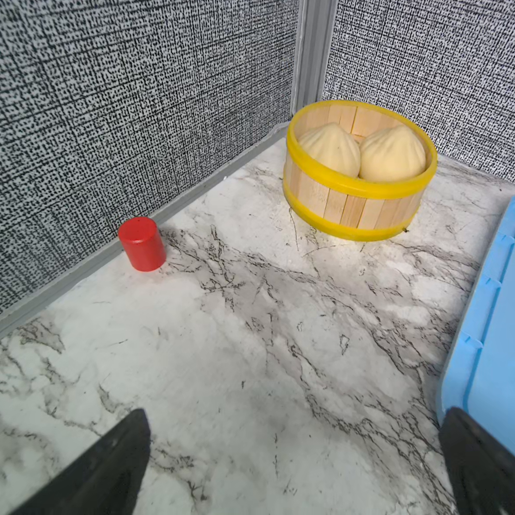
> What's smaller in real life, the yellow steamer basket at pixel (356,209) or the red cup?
red cup
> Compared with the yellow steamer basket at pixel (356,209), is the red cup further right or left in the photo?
left
